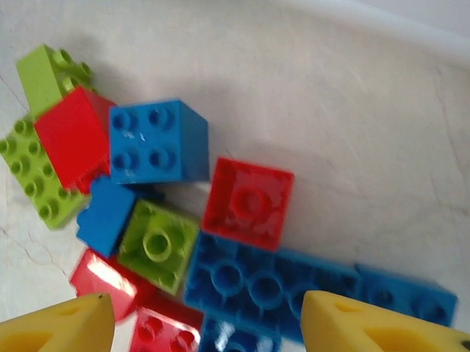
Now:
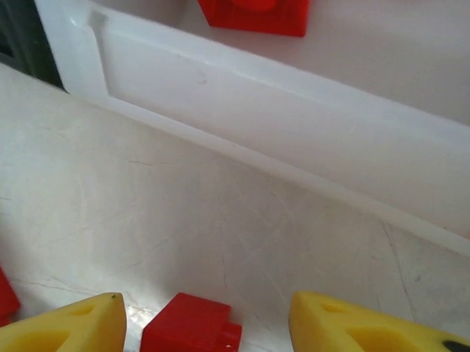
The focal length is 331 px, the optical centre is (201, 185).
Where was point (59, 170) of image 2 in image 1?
[179, 57]
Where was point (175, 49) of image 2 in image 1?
out of view
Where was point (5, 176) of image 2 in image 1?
[134, 63]
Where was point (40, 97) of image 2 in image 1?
[169, 4]
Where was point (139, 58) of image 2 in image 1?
out of view
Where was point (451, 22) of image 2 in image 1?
out of view
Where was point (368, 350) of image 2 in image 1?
on the gripper
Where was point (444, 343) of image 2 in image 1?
on the gripper
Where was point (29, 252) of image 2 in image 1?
hidden
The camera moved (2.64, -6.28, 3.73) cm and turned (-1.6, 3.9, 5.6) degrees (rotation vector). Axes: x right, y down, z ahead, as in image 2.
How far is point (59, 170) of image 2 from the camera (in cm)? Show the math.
Same point in image 1: (179, 57)
Lens distortion: small
Without the rotation = (179, 57) rotated by (1.6, -3.9, -5.6) degrees = (143, 49)
Disparity in y = 49 - 170 = -121 px
Pixels from centre = 49 - 185 = -136 px
Depth = (focal length * move down - pixels from centre * move ahead) / disparity = (331 * (-6.28) - (-136) * 3.73) / (-121) = (-2078.68 - (-507.28)) / (-121) = -1571.4 / (-121) = 13.0 cm
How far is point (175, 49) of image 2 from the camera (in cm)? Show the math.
Same point in image 1: out of view, so can't triangulate
Depth: about 7.0 cm
